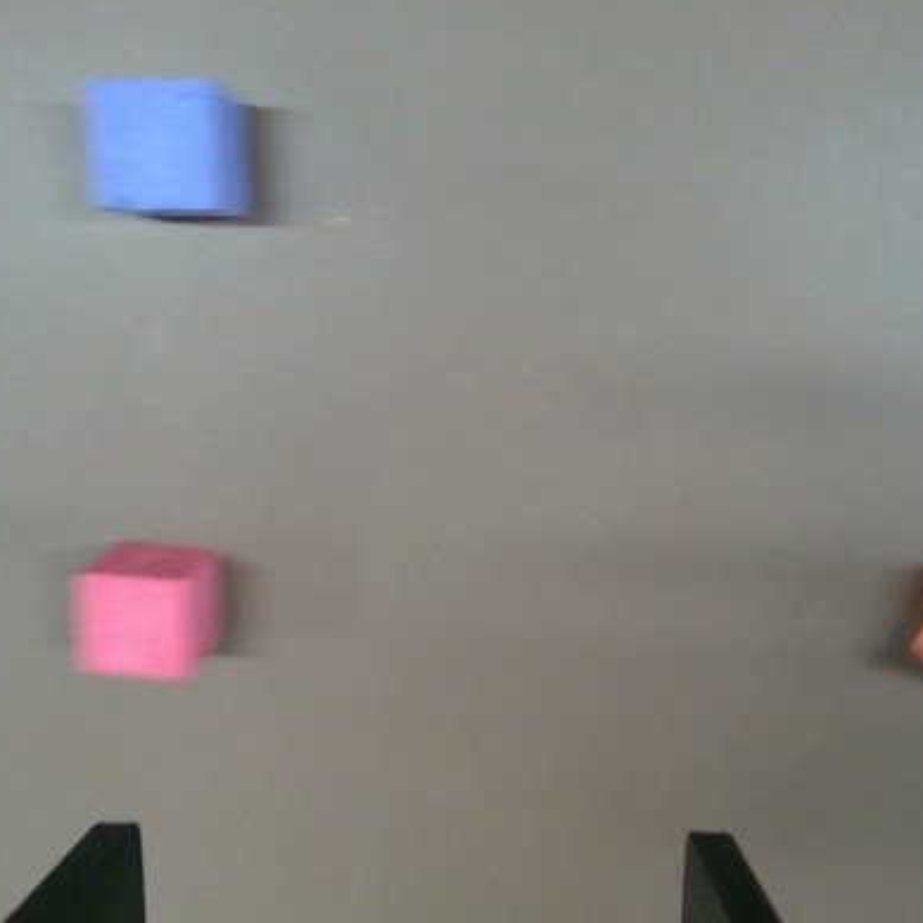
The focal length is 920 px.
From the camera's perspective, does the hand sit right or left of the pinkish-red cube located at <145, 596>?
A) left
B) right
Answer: B)
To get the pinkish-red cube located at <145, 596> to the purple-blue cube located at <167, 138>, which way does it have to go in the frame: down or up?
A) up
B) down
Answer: A)
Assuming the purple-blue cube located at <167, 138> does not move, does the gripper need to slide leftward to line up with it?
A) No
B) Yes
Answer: B)
